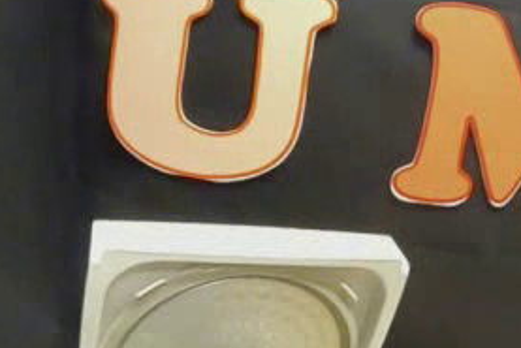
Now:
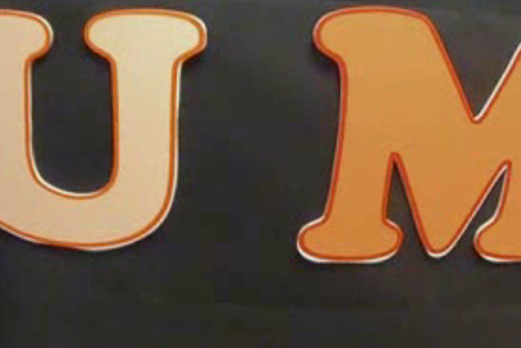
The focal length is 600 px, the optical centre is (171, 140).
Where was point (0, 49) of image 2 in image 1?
[166, 8]
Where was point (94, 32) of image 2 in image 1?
[248, 1]
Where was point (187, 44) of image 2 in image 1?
[321, 16]
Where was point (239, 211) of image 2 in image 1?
[344, 155]
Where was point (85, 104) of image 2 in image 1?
[232, 57]
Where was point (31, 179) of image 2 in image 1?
[175, 117]
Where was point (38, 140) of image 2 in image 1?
[187, 84]
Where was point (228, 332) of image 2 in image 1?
hidden
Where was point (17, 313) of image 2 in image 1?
hidden
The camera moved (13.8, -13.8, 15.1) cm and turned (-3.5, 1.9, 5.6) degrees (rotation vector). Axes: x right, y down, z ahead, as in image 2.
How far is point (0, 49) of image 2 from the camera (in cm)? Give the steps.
Match in image 1: (166, 8)
Lens distortion: too large to triangulate
Depth by eye ~ 66.7 cm
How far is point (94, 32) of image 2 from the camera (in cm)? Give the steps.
Match in image 1: (248, 1)
Lens distortion: too large to triangulate
Depth by eye ~ 64.6 cm
